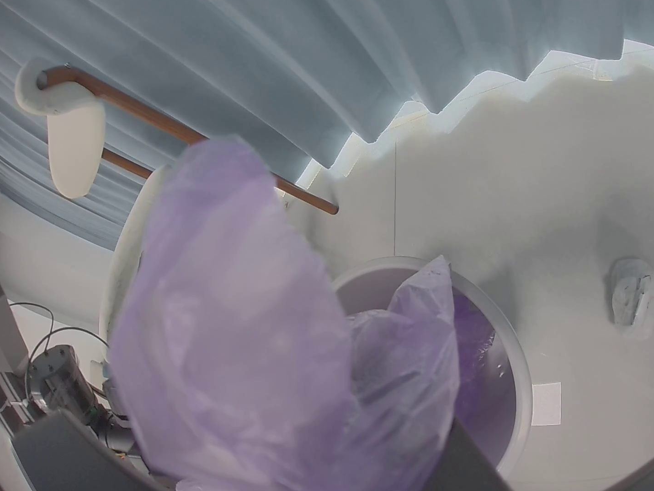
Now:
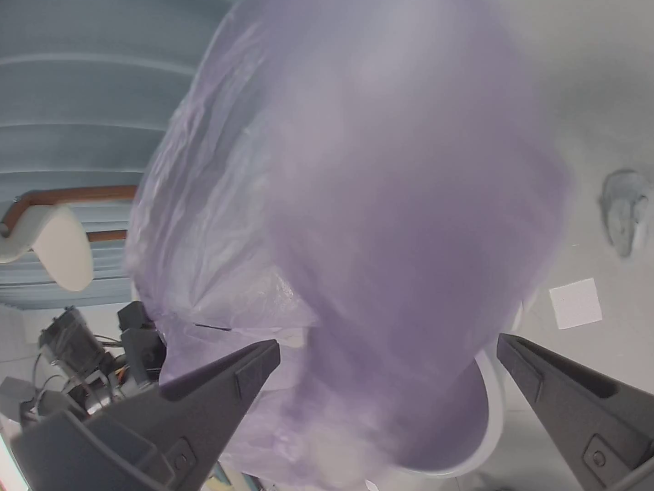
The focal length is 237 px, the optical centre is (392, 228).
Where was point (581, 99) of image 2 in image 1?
[604, 191]
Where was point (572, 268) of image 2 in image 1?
[571, 337]
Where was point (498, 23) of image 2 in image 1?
[548, 114]
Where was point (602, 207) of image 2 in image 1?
[607, 286]
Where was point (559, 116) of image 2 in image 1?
[583, 201]
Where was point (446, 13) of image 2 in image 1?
[505, 94]
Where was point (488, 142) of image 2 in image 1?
[517, 209]
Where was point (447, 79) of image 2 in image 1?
[492, 148]
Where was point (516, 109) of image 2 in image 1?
[547, 187]
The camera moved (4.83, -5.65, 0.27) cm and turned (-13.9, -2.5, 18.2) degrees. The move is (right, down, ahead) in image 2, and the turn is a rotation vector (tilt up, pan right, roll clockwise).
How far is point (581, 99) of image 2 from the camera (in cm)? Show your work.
Match in image 1: (604, 191)
Lens distortion: too large to triangulate
Estimated depth ~ 25.9 cm
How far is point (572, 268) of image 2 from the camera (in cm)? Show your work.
Match in image 1: (571, 337)
Lens distortion: too large to triangulate
Estimated depth ~ 28.2 cm
